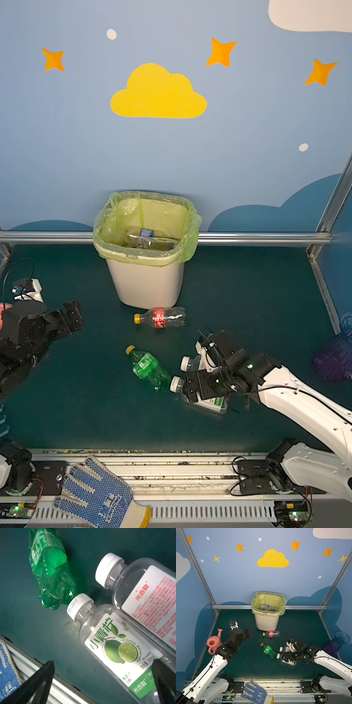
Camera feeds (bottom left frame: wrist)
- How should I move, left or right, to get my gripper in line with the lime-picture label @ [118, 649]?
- right
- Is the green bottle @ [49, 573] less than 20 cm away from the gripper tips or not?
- yep
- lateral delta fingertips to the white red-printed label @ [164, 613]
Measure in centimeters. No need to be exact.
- right: 6 cm
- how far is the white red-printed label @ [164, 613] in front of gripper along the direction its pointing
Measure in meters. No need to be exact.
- 0.02 m
